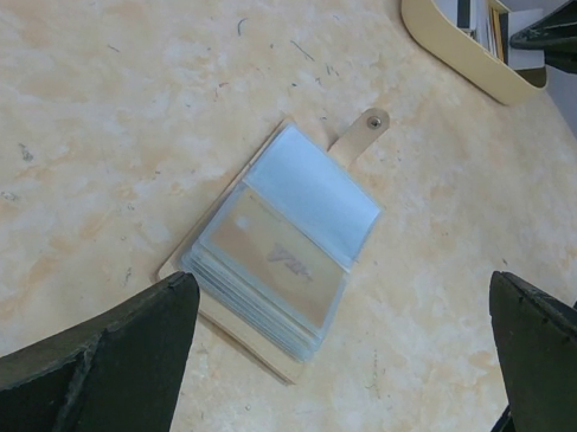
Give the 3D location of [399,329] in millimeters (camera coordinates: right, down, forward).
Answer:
(81, 82, 363)

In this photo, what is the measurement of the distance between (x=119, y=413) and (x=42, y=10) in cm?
28.6

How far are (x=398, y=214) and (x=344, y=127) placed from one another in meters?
0.08

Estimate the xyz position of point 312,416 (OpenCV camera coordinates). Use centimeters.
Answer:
(1.5, 12.0, 30.5)

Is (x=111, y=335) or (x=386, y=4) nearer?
(x=111, y=335)

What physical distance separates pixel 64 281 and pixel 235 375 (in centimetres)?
10.2

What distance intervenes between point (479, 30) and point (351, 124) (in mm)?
208

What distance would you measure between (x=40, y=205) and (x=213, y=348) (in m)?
0.12

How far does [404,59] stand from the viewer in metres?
0.49

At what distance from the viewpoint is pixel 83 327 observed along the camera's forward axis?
106 mm

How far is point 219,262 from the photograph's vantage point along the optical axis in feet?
0.95

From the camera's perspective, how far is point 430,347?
0.37 meters

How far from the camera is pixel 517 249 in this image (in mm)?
475

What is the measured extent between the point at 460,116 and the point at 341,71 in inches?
5.84

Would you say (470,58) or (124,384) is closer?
(124,384)

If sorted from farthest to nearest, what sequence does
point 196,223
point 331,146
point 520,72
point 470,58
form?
1. point 520,72
2. point 470,58
3. point 331,146
4. point 196,223

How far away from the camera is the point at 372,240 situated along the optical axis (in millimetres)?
381

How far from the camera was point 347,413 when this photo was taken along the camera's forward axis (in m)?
0.32

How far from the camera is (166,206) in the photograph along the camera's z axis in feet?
1.01

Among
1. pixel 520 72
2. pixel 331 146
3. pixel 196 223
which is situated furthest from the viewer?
pixel 520 72

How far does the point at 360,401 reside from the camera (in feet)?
1.07

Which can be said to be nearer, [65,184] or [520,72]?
[65,184]

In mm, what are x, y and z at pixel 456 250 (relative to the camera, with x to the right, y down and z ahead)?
(145, 30, 428)
